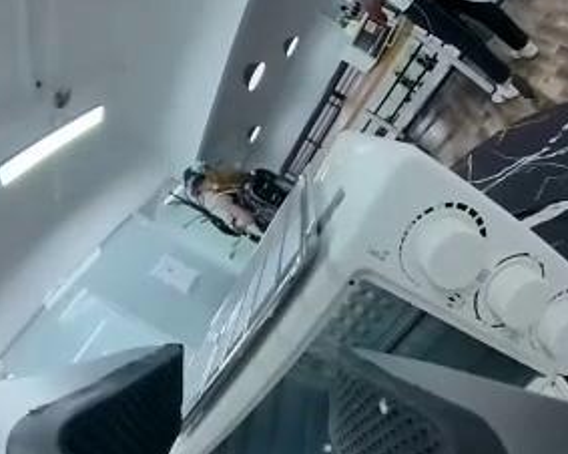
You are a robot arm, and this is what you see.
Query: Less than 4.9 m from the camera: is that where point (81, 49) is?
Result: yes
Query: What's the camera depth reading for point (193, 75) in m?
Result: 3.15 m
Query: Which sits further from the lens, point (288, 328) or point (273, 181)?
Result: point (273, 181)
